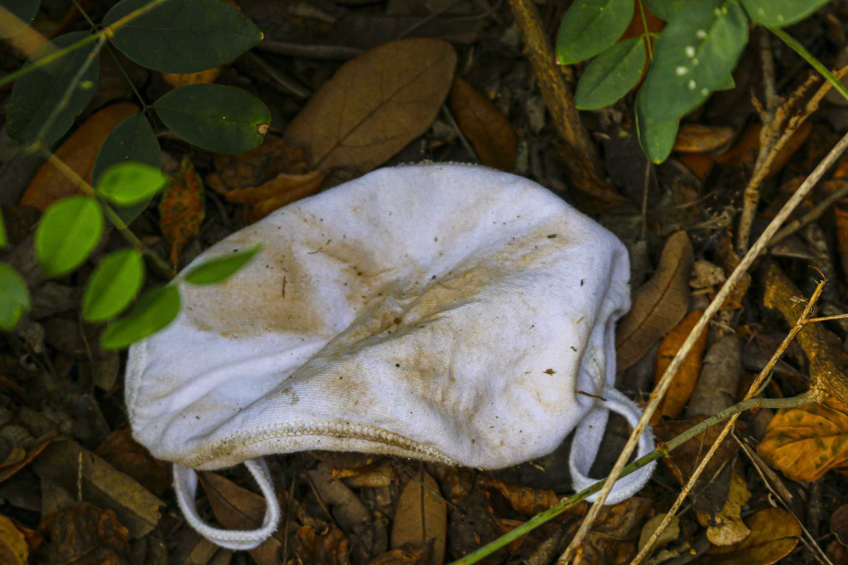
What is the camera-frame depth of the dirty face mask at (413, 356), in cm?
60.2
